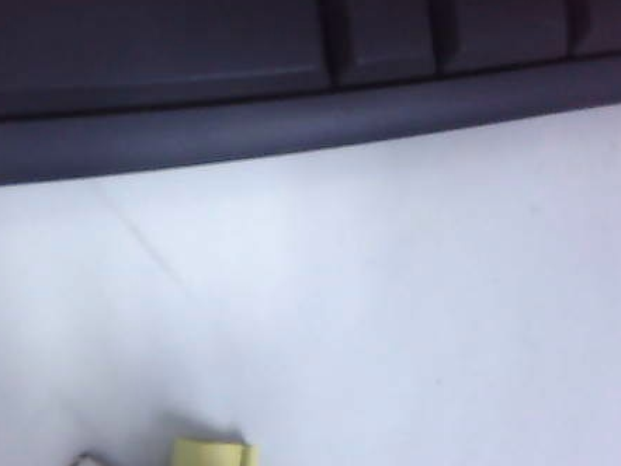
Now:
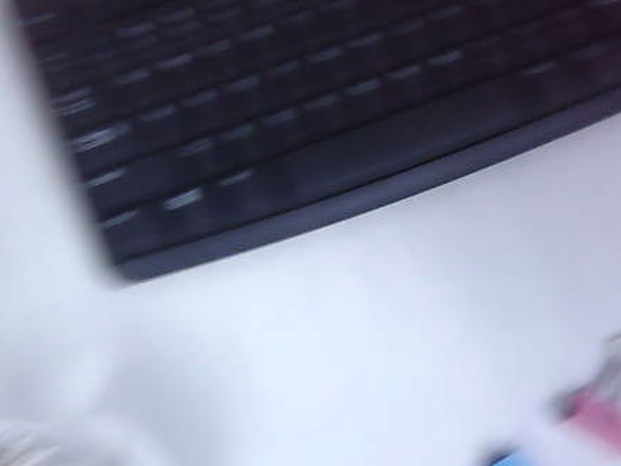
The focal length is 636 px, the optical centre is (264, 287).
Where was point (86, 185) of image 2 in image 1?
out of view
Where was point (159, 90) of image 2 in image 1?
out of view
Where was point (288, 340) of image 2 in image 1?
out of view
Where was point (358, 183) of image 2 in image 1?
out of view
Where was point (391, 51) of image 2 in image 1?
out of view
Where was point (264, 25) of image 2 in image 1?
out of view
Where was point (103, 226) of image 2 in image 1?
out of view
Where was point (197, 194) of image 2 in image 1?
out of view
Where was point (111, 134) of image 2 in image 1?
out of view
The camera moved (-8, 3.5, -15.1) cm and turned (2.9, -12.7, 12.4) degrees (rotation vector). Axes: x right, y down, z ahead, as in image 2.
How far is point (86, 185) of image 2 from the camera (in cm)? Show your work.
Same point in image 1: out of view, so can't triangulate
Depth ≈ 25.8 cm
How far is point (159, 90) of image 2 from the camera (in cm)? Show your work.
Same point in image 1: out of view, so can't triangulate
Depth ≈ 26.4 cm
